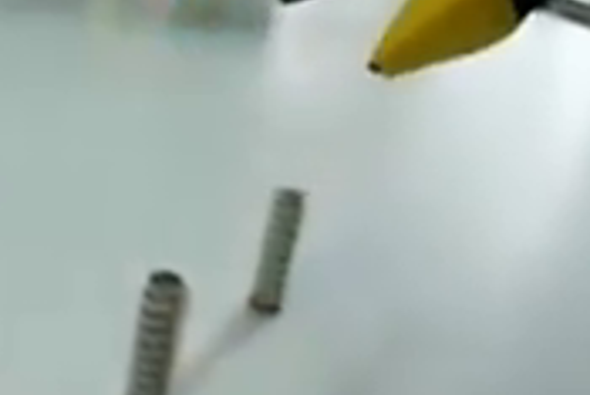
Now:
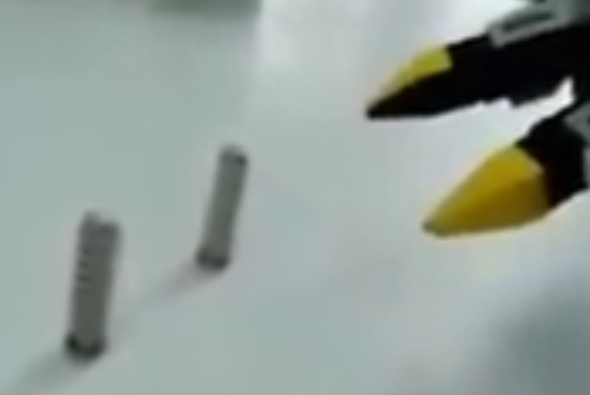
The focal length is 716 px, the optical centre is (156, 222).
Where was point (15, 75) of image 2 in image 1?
[34, 105]
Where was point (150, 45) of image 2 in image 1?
[169, 69]
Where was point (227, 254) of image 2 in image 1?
[280, 300]
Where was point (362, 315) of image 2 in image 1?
[422, 360]
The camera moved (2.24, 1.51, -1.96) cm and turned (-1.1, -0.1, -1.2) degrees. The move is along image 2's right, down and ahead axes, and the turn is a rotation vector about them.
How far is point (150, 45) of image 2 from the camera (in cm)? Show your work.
Same point in image 1: (169, 69)
Lens distortion: small
Corrected for the turn = (169, 69) rotated by (1.1, 0.1, 1.2) degrees = (174, 55)
Shift in x = 174 - 150 = 24 px
Pixels from centre = 174 - 156 = 18 px
Depth = (focal length * move right - pixels from centre * move ahead) / shift = (716 * 2.24 - 18 * (-1.96)) / 24 = (1603.84 - (-35.28)) / 24 = 1639.12 / 24 = 68.3 cm
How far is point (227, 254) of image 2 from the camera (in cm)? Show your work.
Same point in image 1: (280, 300)
Lens distortion: small
Corrected for the turn = (280, 300) rotated by (1.1, 0.1, 1.2) degrees = (280, 289)
Shift in x = 280 - 227 = 53 px
Pixels from centre = 280 - 156 = 124 px
Depth = (focal length * move right - pixels from centre * move ahead) / shift = (716 * 2.24 - 124 * (-1.96)) / 53 = (1603.84 - (-243.04)) / 53 = 1846.88 / 53 = 34.8 cm
